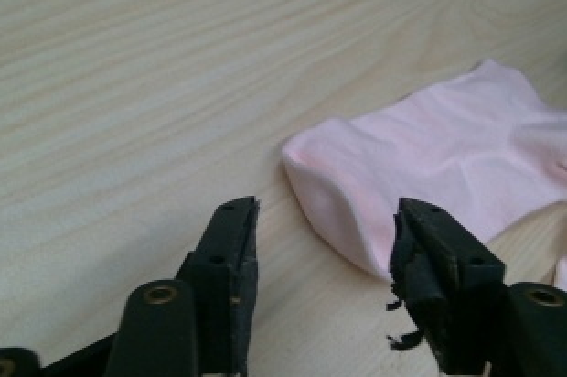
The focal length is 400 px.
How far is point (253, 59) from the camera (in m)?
0.18
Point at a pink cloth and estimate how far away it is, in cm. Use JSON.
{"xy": [469, 149], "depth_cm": 19.6}
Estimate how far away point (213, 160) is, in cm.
15.5
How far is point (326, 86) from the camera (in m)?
0.19
